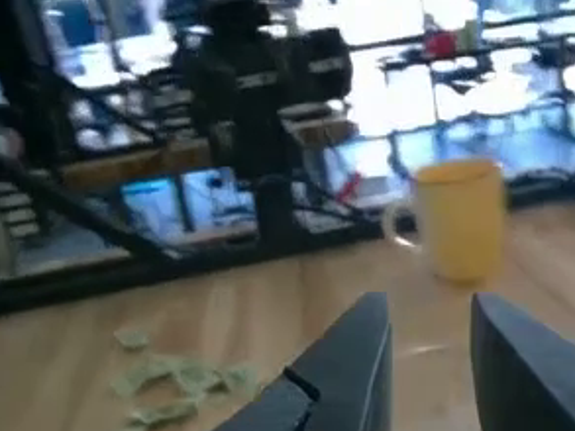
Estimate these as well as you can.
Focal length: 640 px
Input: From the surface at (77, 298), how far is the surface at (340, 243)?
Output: 306 mm
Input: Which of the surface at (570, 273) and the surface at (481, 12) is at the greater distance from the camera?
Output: the surface at (481, 12)
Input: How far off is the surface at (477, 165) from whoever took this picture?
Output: 599 mm
